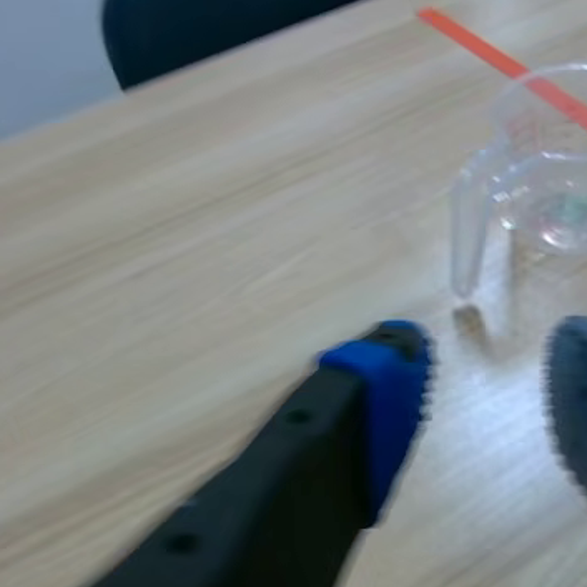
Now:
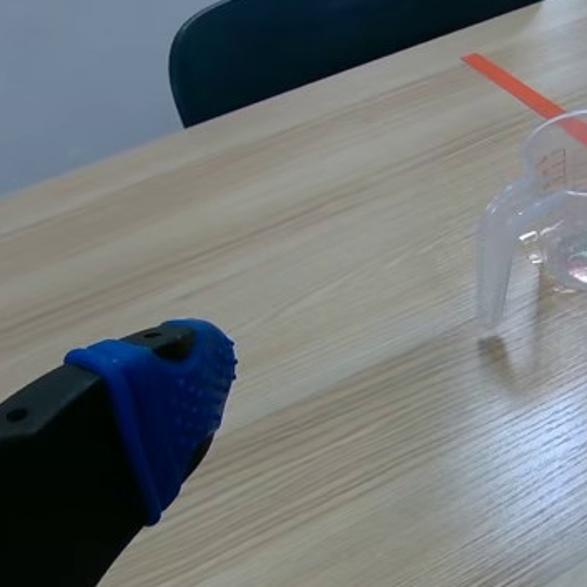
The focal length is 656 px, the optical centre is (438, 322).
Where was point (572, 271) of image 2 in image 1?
[545, 235]
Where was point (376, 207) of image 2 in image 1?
[337, 173]
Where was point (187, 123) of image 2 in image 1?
[124, 85]
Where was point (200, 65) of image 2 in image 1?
[135, 23]
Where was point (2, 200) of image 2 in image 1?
out of view
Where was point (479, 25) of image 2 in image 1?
out of view
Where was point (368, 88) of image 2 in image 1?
[319, 46]
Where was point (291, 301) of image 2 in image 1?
[255, 276]
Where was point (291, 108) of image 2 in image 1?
[238, 69]
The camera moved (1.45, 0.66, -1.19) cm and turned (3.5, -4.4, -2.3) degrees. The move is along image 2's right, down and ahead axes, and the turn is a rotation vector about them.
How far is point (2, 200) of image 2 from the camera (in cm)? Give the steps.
In image 1: out of view, so can't triangulate
Estimated depth ≈ 60.4 cm
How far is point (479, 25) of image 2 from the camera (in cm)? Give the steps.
In image 1: out of view, so can't triangulate
Estimated depth ≈ 71.9 cm
